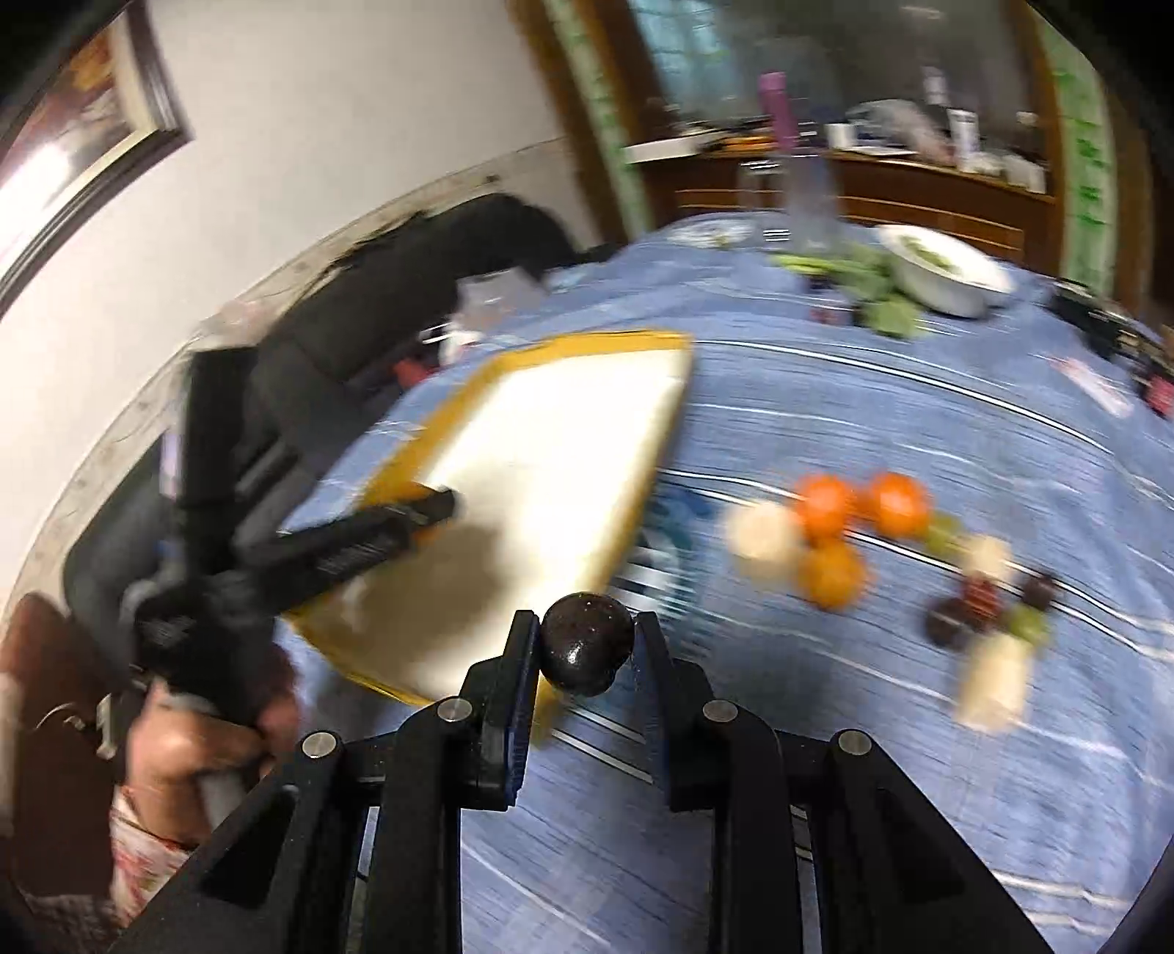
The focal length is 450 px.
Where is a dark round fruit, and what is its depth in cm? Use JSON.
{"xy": [588, 645], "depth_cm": 11.1}
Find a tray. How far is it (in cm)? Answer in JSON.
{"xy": [559, 433], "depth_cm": 34.2}
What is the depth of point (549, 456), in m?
0.33
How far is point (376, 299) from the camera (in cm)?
98.5
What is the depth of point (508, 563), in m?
0.27
